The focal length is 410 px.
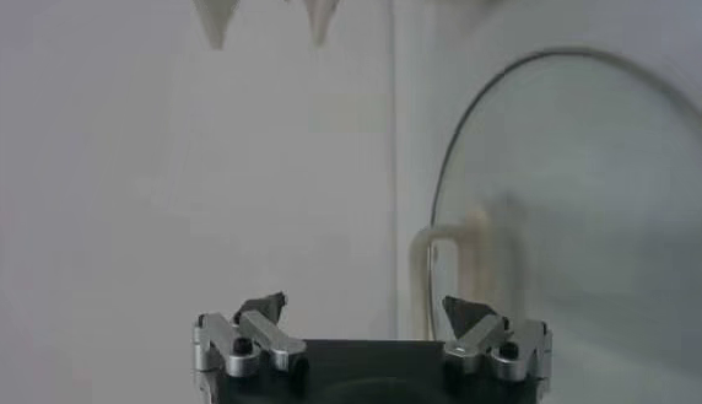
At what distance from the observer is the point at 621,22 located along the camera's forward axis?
0.176m

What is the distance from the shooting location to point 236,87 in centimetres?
51.1

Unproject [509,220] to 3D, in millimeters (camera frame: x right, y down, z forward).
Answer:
(104, 12, 264)

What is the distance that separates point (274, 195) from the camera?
1.674 ft

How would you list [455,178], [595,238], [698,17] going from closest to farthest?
1. [698,17]
2. [595,238]
3. [455,178]

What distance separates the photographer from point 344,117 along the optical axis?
0.523 metres

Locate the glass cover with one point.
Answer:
(593, 210)

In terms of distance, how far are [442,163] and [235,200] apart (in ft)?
0.883

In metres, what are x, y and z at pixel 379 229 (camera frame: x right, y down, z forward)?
(0.037, 0.035, 0.521)

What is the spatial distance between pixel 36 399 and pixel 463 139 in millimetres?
565

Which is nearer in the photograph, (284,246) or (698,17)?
(698,17)

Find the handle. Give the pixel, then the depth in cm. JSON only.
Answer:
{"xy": [446, 263], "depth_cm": 36.2}

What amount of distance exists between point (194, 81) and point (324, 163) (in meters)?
0.194

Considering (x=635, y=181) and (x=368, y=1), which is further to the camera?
(x=368, y=1)

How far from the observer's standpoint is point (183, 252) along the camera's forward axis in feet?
1.629

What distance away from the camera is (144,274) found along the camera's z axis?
1.611 feet

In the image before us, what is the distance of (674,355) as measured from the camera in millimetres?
157

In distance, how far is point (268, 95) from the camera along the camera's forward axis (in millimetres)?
515

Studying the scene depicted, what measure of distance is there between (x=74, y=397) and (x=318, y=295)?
1.035 ft
